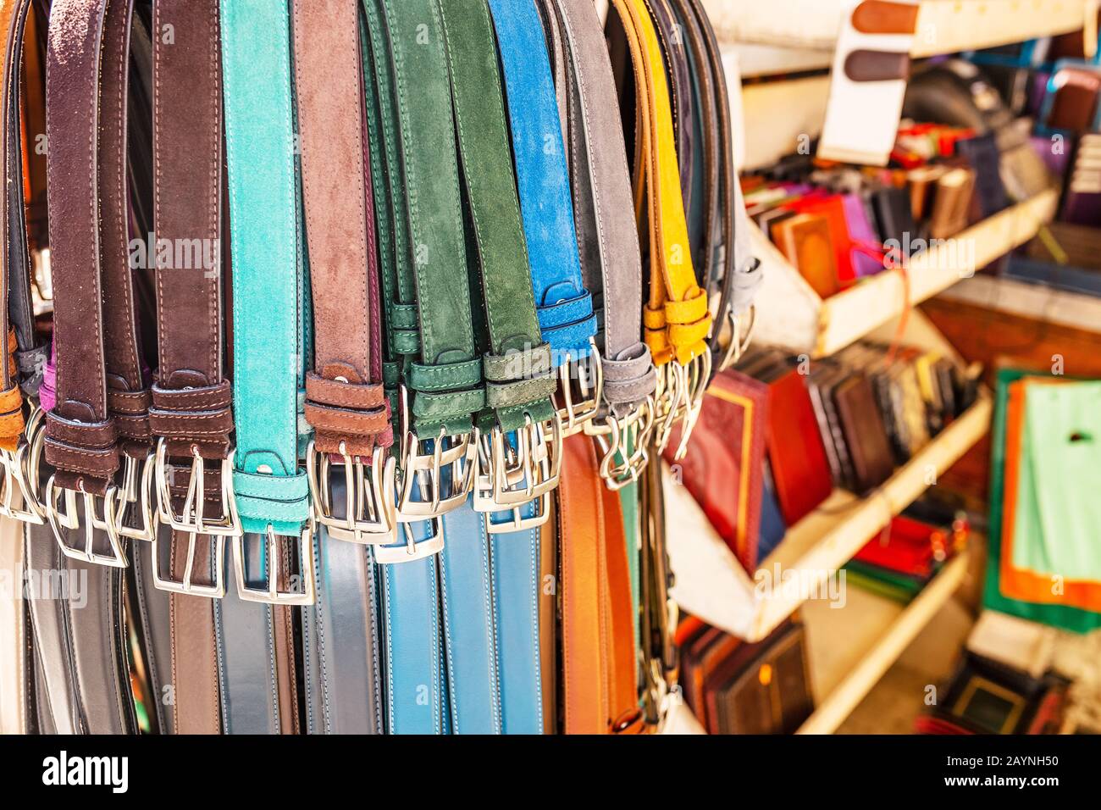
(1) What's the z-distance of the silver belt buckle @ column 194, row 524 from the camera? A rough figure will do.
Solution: 21 in
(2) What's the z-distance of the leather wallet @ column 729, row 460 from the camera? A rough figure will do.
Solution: 34 in
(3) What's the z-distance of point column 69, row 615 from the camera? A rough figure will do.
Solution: 23 in
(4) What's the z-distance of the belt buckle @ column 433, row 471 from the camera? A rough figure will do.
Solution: 22 in
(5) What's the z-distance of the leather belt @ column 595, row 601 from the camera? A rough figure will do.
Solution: 25 in
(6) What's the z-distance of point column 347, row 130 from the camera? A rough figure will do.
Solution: 21 in
